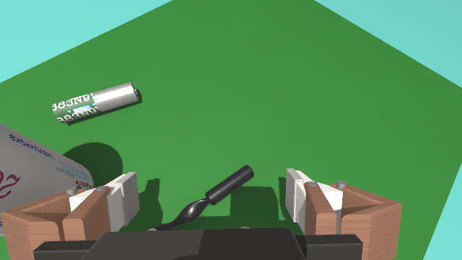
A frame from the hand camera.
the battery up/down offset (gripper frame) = 5.5 cm up.
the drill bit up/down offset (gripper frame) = 1.5 cm down.
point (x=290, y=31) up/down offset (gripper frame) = 14.4 cm up.
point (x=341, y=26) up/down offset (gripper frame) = 15.5 cm up.
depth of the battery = 17.9 cm.
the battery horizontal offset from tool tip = 10.5 cm left.
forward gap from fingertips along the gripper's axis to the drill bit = 1.8 cm.
